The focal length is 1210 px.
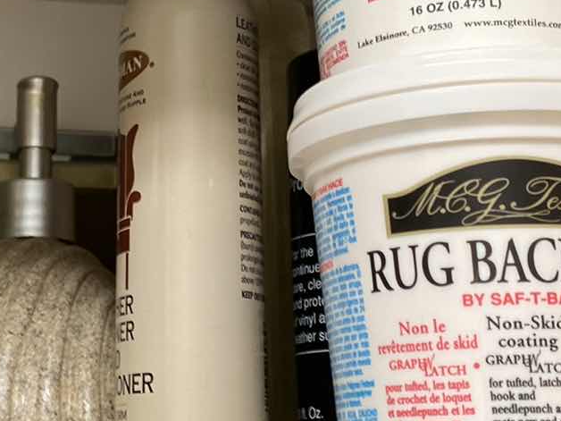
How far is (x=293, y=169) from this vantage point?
0.44 metres

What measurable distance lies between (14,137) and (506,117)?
307 mm

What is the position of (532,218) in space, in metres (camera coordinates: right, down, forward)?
(0.08, 0.00, 0.39)

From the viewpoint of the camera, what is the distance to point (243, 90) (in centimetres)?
49

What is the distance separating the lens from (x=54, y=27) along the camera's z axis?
2.19ft

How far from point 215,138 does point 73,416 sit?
125mm

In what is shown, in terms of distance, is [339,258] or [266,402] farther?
[266,402]

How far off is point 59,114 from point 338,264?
0.94 ft

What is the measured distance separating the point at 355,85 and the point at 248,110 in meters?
0.10

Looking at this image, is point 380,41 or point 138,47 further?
point 138,47

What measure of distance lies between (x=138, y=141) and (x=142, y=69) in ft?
0.10

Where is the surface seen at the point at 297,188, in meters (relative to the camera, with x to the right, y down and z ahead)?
(0.01, -0.01, 0.50)

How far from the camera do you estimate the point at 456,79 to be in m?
0.38

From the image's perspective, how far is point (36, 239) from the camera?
1.78 feet

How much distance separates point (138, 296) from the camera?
0.47 metres

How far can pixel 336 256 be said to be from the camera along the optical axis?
0.41m

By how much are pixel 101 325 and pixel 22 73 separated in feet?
0.70

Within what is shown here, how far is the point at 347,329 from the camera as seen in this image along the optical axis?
1.34 feet

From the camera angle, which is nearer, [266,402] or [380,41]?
[380,41]

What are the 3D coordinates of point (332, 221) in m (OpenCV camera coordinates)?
(0.02, 0.00, 0.42)

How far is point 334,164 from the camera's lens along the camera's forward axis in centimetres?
41
